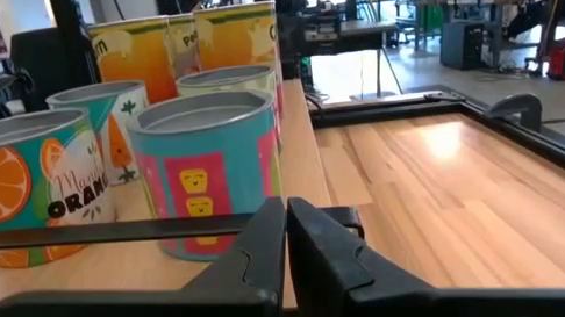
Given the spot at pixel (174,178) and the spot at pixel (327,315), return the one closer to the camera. spot at pixel (327,315)
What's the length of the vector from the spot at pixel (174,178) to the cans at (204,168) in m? 0.013
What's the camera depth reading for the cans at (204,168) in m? 0.152
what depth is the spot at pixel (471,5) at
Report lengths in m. 4.850
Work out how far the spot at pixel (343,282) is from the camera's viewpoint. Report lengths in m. 0.063
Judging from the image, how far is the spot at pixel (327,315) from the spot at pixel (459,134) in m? 0.664
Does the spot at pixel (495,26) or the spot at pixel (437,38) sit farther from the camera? spot at pixel (437,38)
